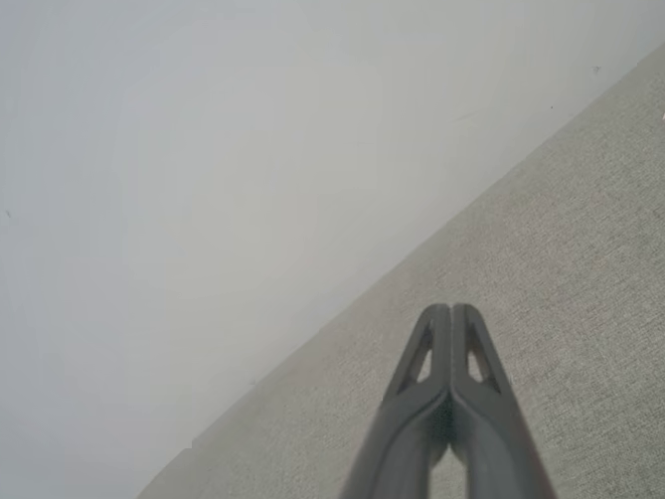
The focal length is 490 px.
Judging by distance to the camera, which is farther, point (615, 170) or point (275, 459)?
point (275, 459)

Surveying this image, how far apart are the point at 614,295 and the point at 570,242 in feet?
0.195

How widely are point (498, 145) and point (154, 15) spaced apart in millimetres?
396

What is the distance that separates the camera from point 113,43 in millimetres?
557

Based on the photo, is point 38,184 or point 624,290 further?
point 38,184

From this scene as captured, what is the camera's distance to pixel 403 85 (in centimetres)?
55.4

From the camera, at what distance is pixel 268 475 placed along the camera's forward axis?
0.397 m

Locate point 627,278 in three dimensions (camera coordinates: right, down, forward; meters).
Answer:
(0.143, 0.015, 0.218)

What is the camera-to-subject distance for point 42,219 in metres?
0.667

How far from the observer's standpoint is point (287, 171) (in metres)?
0.612

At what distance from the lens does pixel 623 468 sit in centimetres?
17.0

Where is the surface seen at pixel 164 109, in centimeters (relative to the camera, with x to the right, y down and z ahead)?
(-18.3, -15.6, 59.3)

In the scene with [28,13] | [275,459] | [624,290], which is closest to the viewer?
[624,290]

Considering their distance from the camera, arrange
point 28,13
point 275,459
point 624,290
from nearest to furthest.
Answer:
point 624,290 < point 275,459 < point 28,13

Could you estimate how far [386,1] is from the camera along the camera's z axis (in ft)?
1.696

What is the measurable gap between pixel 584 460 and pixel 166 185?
1.840 ft

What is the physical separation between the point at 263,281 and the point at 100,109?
0.879ft

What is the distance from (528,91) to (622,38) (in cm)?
12.2

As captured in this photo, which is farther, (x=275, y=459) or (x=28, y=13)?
(x=28, y=13)

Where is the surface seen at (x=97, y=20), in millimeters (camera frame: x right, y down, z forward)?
(-234, -233, 545)

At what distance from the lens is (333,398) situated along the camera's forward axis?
38.8 centimetres

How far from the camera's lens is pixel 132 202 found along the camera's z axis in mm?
645

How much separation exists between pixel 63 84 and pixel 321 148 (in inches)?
10.84
